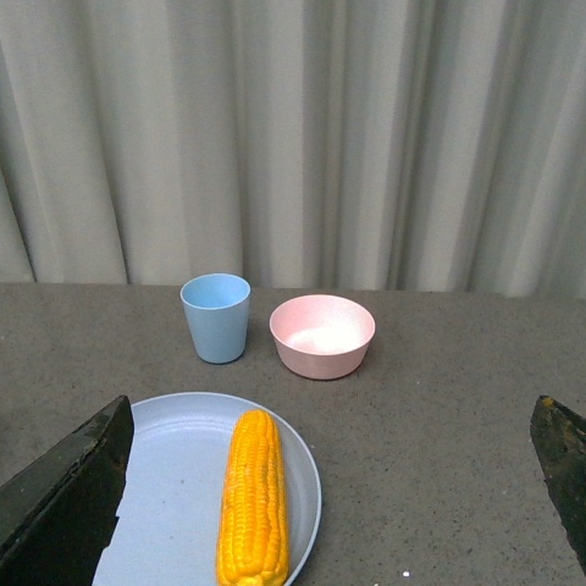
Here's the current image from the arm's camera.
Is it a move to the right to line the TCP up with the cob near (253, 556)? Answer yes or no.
no
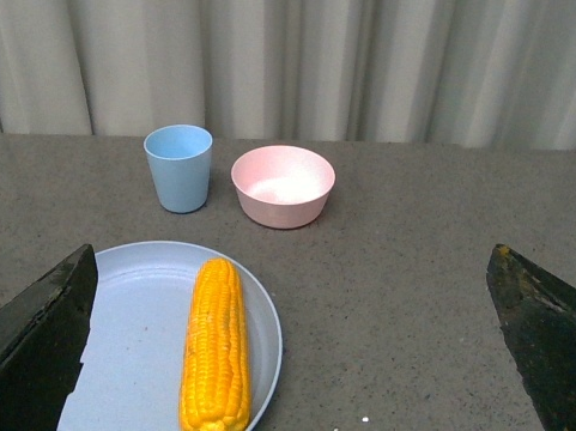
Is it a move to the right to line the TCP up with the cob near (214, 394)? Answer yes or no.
no
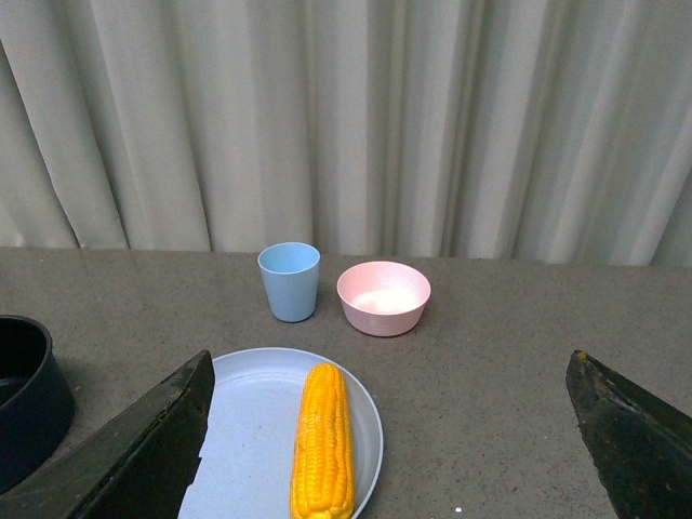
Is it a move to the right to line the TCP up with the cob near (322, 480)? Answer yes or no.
no
